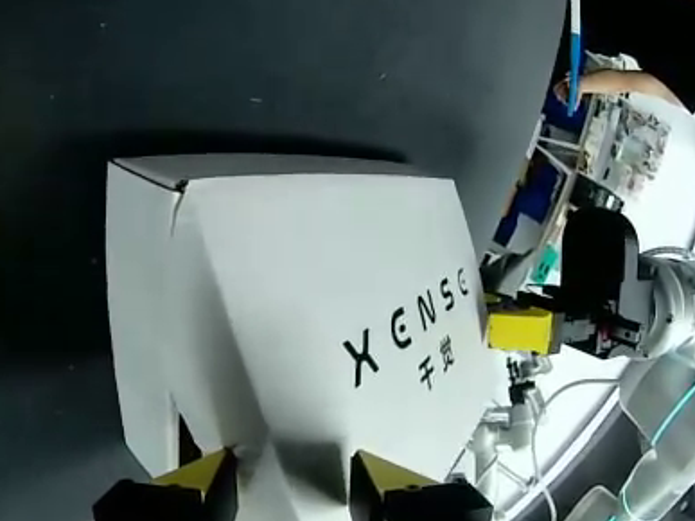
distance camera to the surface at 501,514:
1200 mm
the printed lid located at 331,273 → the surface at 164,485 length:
79 mm
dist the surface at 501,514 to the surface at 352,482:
1582 mm
